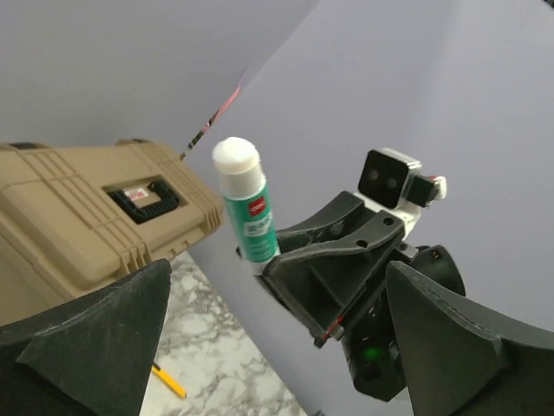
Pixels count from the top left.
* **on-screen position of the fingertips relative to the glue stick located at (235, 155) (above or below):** Below
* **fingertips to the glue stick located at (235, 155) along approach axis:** 3cm
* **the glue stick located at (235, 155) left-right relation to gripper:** Left
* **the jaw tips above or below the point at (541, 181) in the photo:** Below
